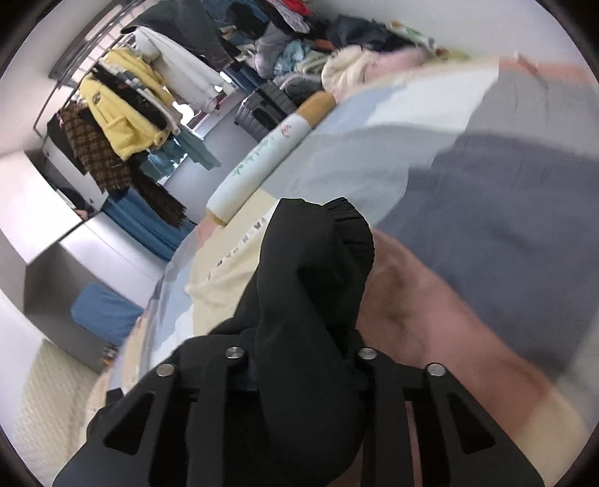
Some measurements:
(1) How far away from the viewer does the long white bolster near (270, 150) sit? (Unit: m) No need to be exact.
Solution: 0.48
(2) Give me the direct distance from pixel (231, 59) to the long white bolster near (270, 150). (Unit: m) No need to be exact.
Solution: 0.85
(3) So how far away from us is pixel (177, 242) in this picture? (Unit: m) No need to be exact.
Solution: 1.83
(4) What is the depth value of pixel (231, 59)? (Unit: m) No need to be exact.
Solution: 0.82
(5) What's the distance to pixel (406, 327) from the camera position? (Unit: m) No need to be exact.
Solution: 0.12
